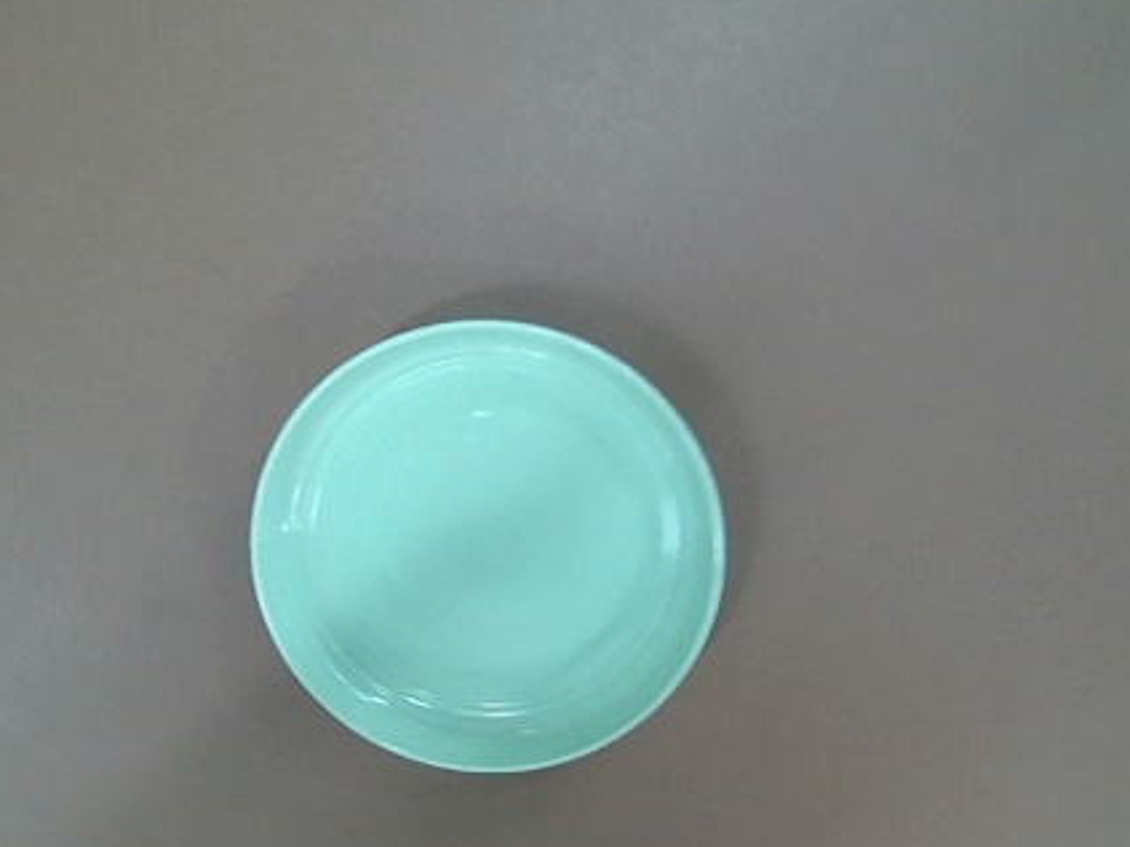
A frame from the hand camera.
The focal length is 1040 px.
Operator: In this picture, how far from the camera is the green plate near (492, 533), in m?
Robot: 0.454
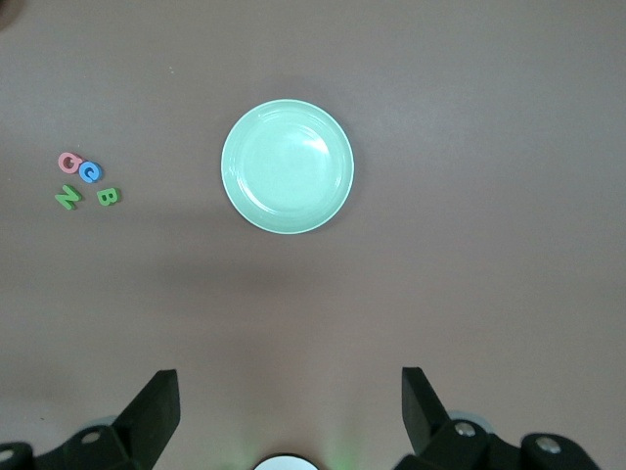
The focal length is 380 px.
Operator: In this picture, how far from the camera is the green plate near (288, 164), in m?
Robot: 0.585
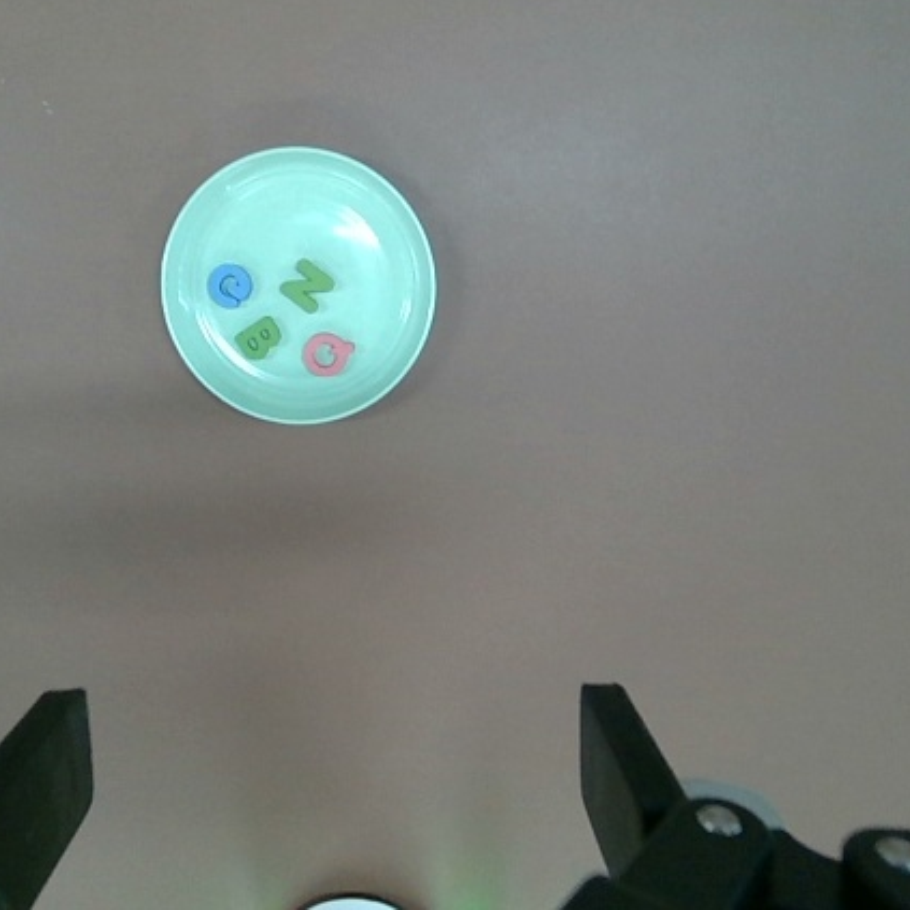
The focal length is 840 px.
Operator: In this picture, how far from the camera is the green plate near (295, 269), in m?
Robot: 0.619
